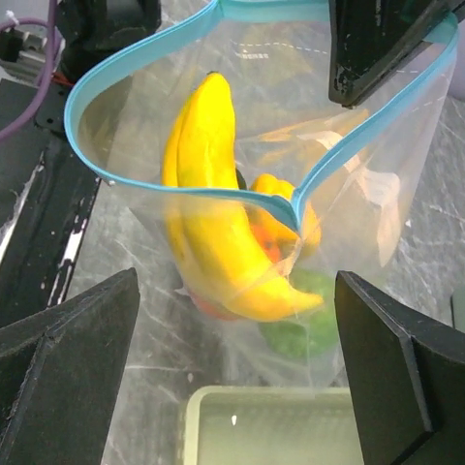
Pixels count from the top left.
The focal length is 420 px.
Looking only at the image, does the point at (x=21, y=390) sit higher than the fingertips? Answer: No.
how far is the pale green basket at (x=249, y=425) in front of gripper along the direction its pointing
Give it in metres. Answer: I'd say 0.041 metres.
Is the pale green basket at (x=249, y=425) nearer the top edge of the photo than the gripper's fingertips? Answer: No.
